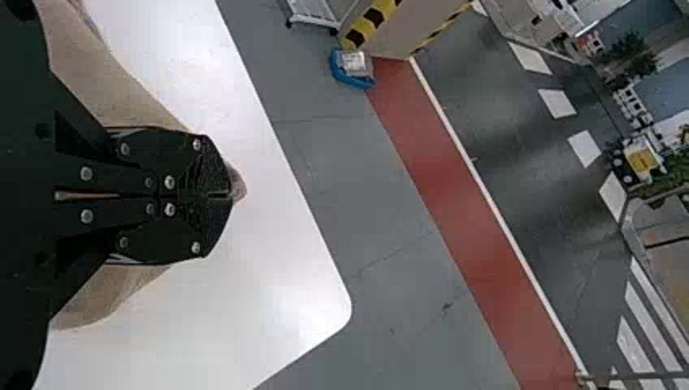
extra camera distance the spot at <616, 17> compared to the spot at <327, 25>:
7.86 m
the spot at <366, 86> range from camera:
2.30 m
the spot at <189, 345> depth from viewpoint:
0.38 m
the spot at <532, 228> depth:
3.21 m
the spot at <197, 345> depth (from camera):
0.39 m
